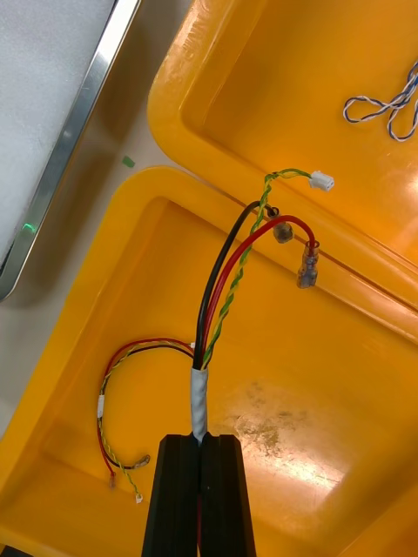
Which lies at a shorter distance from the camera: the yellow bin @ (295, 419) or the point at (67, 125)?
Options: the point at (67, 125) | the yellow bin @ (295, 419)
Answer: the point at (67, 125)
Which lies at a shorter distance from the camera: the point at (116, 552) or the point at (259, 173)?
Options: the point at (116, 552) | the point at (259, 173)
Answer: the point at (259, 173)
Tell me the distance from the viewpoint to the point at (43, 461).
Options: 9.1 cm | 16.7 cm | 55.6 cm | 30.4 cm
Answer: 30.4 cm
